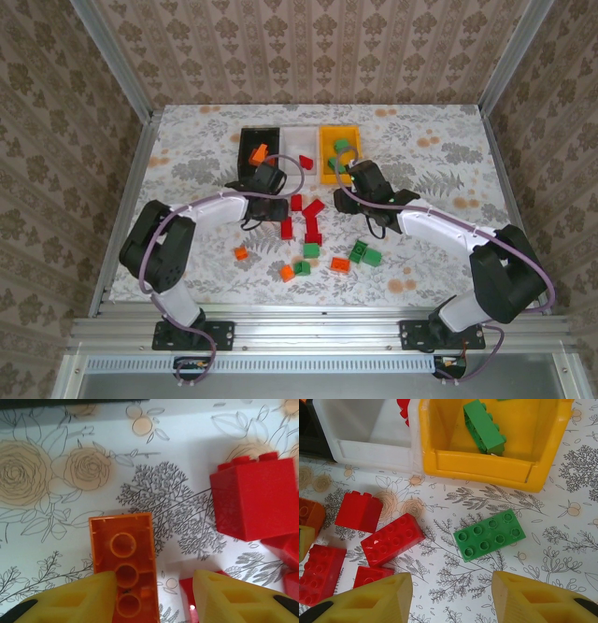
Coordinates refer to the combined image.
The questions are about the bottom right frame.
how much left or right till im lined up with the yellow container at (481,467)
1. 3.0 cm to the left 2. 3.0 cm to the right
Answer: 2
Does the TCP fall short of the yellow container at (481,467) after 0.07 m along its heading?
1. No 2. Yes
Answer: 2
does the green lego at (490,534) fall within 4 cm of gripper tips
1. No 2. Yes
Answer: 1
